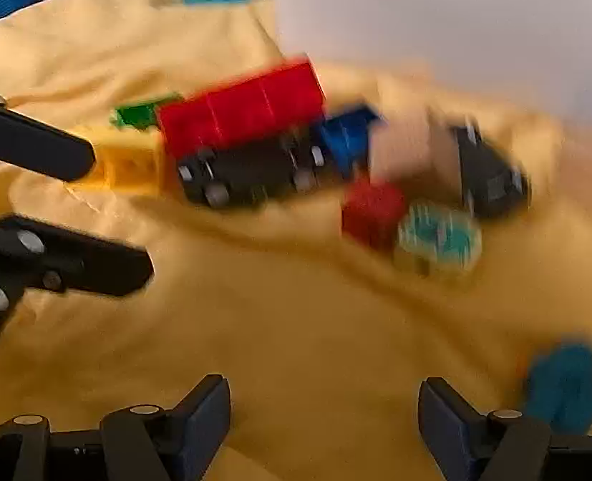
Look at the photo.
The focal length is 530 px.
The segment joining the surface at (90,61) and the surface at (119,440) has a length of 30.4 centimetres.
The surface at (490,136) has a depth from the camera of 26.3 centimetres.
Given the surface at (245,464) and the surface at (517,139), the farther one from the lens is the surface at (517,139).
Checking the surface at (119,440) against the surface at (90,61), the one with less depth is the surface at (119,440).
